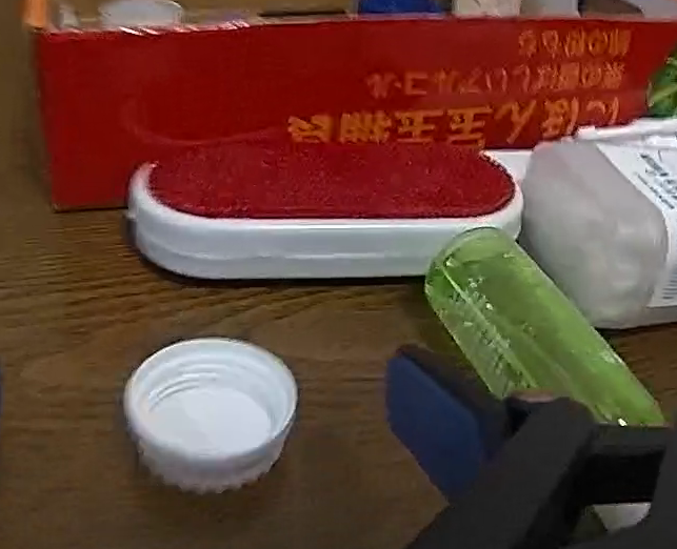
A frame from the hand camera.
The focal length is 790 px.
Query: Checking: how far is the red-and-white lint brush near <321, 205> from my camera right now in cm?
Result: The camera is 24.6 cm from the red-and-white lint brush near <321, 205>.
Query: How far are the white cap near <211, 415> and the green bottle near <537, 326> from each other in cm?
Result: About 8.7 cm apart.
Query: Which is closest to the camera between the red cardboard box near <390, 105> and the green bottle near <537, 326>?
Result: The green bottle is closest.
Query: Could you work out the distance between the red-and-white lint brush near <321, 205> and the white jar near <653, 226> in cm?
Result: Straight line: 10.3 cm.
